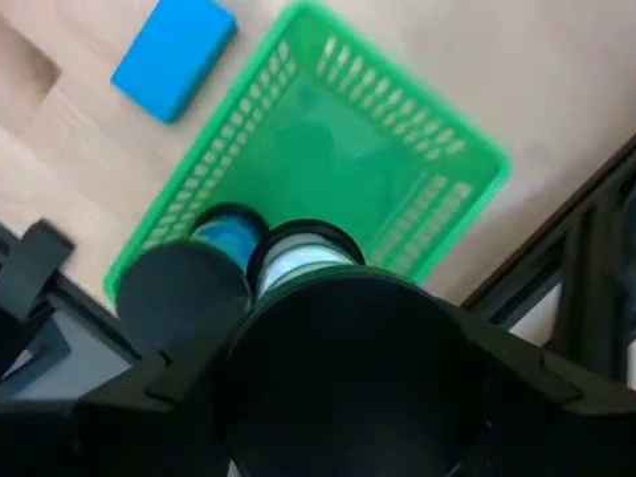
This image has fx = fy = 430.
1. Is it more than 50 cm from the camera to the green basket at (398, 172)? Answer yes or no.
No
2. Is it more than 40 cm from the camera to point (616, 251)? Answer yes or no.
No
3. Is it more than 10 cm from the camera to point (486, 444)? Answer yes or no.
No
